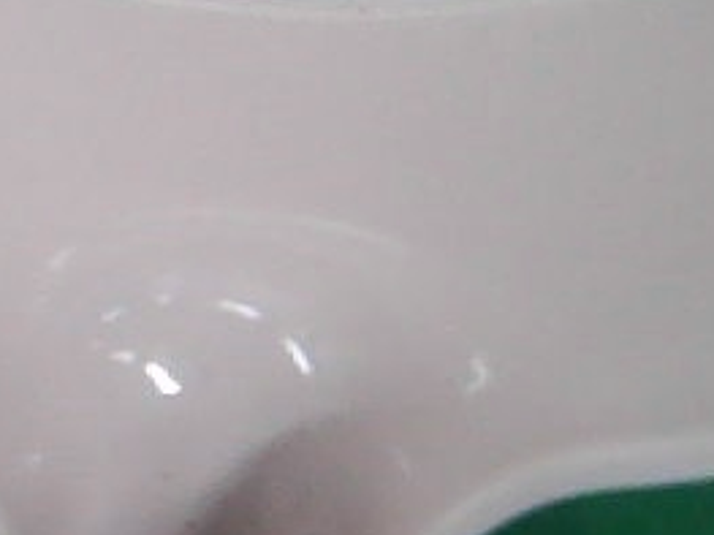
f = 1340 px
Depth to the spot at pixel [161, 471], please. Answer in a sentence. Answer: The depth of the spot at pixel [161, 471] is 10.4 centimeters.
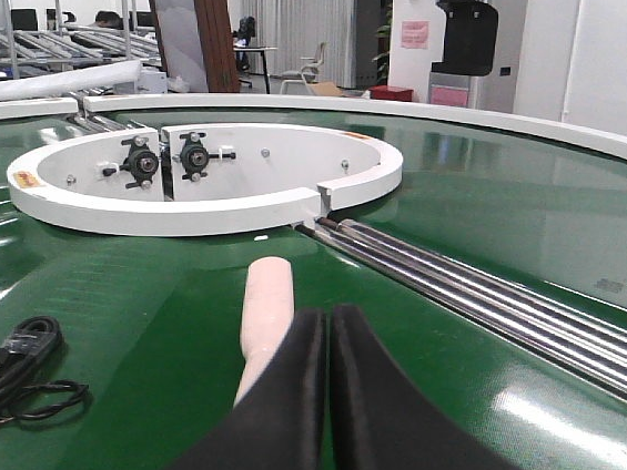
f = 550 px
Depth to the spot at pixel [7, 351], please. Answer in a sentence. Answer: The depth of the spot at pixel [7, 351] is 41.3 centimeters.
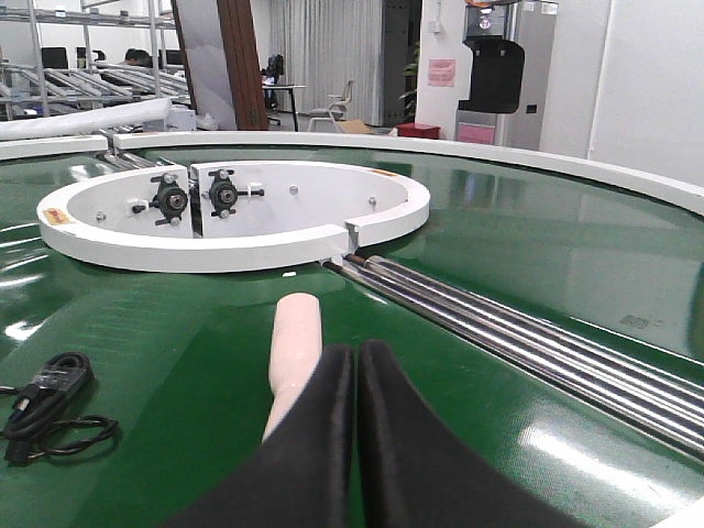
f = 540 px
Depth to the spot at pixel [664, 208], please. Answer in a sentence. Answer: The depth of the spot at pixel [664, 208] is 104.3 centimeters.
